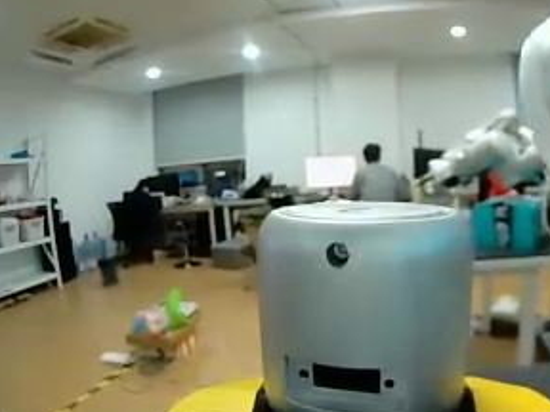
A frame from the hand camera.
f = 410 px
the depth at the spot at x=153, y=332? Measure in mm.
2252 mm
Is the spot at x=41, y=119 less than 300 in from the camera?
Yes
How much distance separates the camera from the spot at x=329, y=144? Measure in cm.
486.8 cm
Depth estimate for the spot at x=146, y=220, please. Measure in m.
5.273 m
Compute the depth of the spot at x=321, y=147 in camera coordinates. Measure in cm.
488.0 cm
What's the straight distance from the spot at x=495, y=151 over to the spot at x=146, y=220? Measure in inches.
187.6 in
